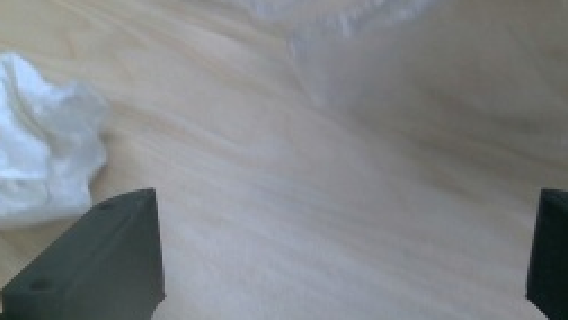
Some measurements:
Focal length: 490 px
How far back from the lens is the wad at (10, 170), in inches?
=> 7 in
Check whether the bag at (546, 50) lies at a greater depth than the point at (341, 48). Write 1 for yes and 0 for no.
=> 0
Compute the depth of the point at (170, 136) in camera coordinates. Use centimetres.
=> 22 cm
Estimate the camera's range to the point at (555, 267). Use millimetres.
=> 89 mm
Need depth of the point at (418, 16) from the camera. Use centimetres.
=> 23 cm
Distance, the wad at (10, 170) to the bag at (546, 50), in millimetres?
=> 220 mm
